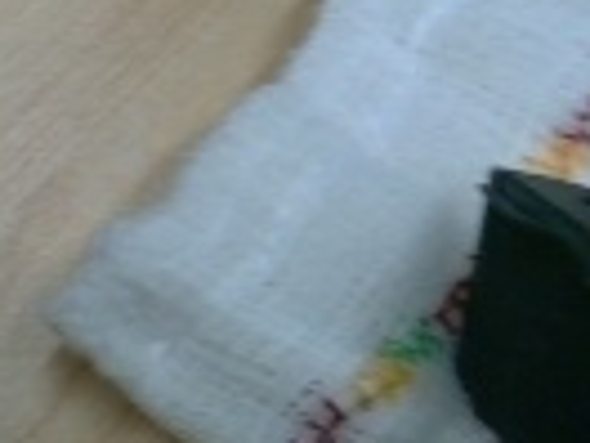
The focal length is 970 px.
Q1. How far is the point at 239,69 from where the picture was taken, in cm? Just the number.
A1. 12.2

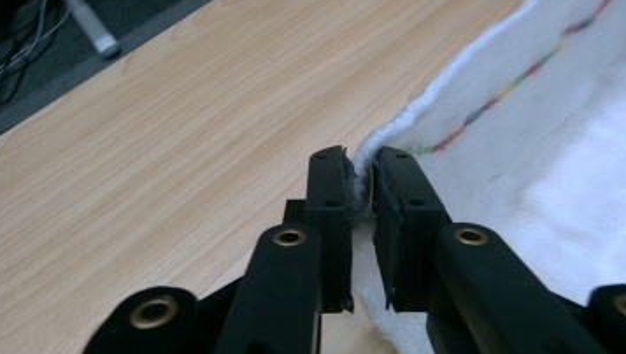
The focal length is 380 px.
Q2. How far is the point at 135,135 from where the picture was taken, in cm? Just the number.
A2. 23.8

